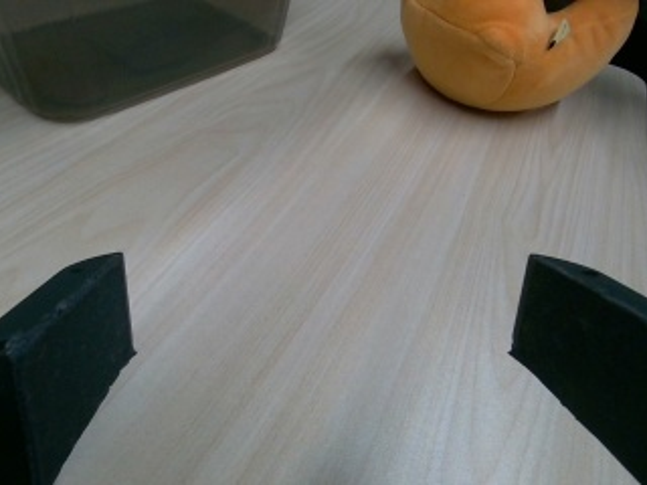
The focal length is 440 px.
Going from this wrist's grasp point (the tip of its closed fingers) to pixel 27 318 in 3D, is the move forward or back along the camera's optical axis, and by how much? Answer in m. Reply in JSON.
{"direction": "back", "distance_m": 0.050}

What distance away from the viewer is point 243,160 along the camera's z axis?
0.785ft

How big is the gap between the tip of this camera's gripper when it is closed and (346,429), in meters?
0.070

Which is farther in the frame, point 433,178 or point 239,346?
point 433,178

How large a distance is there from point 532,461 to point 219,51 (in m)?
0.277

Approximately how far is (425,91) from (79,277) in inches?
11.98

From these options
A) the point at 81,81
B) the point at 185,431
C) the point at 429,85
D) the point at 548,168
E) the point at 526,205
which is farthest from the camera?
the point at 429,85

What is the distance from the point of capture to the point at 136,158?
22.3cm

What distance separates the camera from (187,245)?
0.631 ft

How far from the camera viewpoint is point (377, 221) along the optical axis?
22.7 cm

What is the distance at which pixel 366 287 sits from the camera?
19.7 centimetres

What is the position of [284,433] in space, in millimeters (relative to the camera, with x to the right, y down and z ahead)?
(-14, 65, 147)

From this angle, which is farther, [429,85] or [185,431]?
[429,85]

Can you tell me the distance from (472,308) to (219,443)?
12.2 centimetres

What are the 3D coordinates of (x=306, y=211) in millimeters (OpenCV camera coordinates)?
(-9, -16, 222)

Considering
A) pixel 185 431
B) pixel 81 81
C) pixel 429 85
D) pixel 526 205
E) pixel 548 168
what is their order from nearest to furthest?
1. pixel 185 431
2. pixel 81 81
3. pixel 526 205
4. pixel 548 168
5. pixel 429 85

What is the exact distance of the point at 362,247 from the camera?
0.699ft

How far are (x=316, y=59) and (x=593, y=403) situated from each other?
1.028ft

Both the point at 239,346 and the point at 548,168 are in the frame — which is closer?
the point at 239,346

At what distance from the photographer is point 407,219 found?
0.233 meters

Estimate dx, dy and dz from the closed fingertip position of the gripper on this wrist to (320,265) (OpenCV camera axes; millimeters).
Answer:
(-1, 3, 86)

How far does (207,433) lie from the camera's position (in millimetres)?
142

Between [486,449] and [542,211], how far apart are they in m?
0.151

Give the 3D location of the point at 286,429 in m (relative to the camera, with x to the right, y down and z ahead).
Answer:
(-0.013, 0.064, 0.148)

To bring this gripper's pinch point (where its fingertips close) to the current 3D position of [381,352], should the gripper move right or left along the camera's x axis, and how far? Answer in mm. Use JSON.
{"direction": "right", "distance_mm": 23}

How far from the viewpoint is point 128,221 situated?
195mm

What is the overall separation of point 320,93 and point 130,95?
12.5cm
